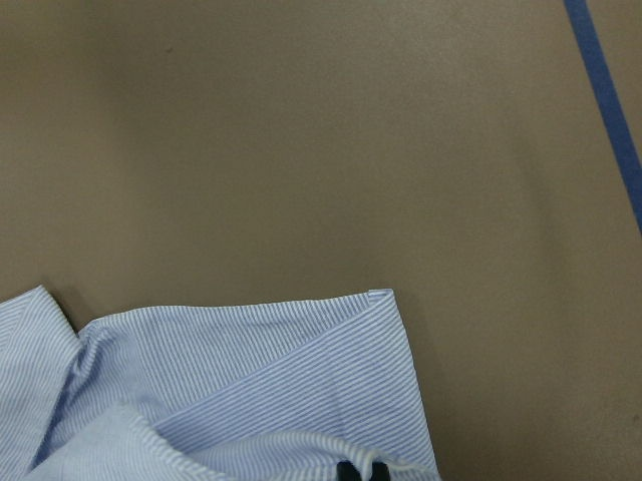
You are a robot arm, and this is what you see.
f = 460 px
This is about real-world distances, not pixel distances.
I want to know how far the spot at pixel 215,35 is from the spot at pixel 492,72. Answer: About 16 centimeters.
the depth at the spot at pixel 292,425? Answer: About 26 centimeters.
distance from camera to the spot at pixel 215,35? Answer: About 27 centimeters.
Looking at this photo, what's the depth of the spot at pixel 492,72? Answer: About 24 centimeters.
What depth does the camera see the spot at pixel 539,256 at? Answer: About 24 centimeters.
Quick one: depth of the spot at pixel 544,303? Answer: About 24 centimeters.
